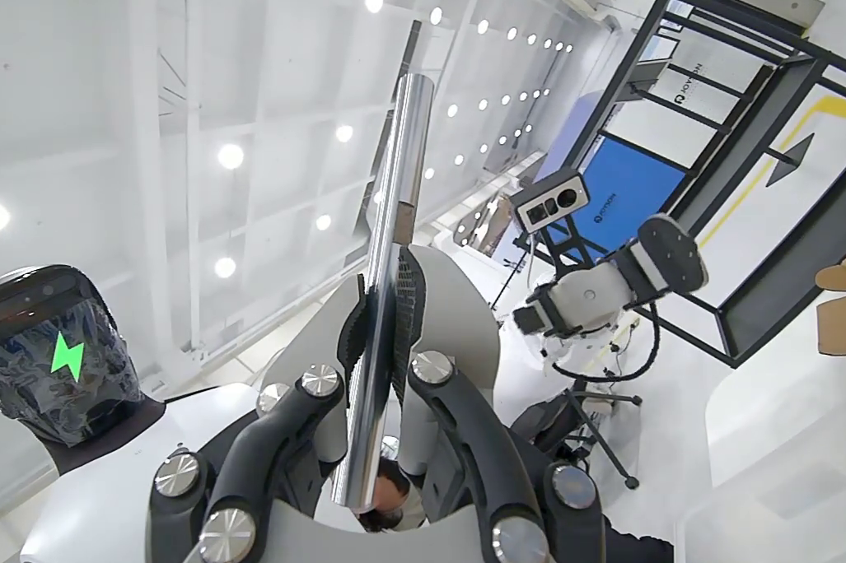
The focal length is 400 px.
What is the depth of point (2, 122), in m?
2.480
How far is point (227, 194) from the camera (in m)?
3.811
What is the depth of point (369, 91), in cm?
446.1
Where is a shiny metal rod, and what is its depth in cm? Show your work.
Location: (403, 160)
Edge pixels: (350, 508), (415, 74)
Size in the image = √((415 − 350)² + (508 − 74)²) = 439 px
Actual size ≈ 13.6 cm
Depth = focal length × actual size ÷ size in the image = 400 × 13.6 ÷ 439 = 12.4 cm
